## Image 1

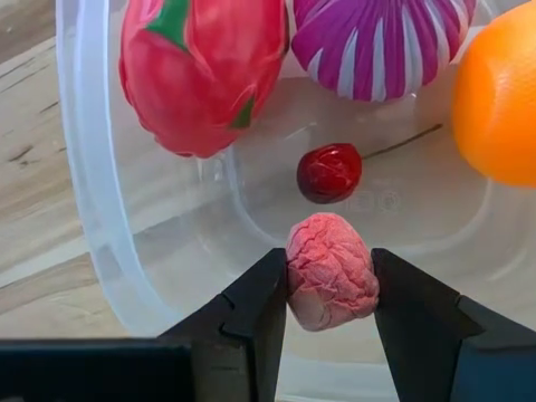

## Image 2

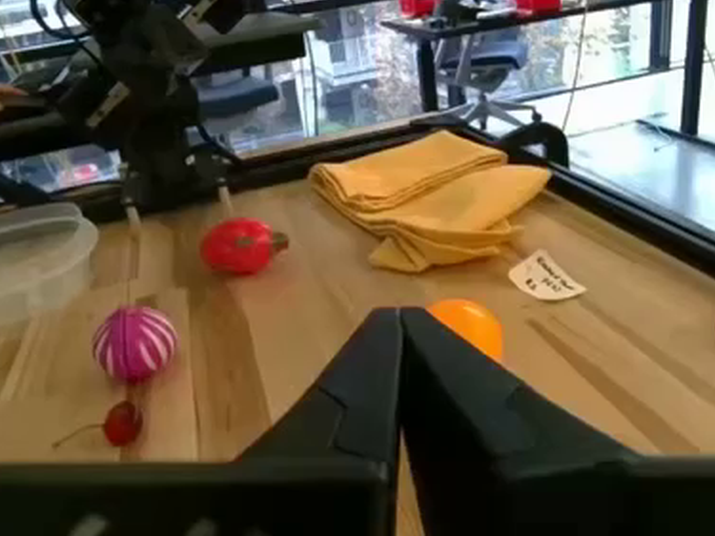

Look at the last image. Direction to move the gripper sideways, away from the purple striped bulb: right.
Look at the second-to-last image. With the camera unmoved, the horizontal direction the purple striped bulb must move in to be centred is left.
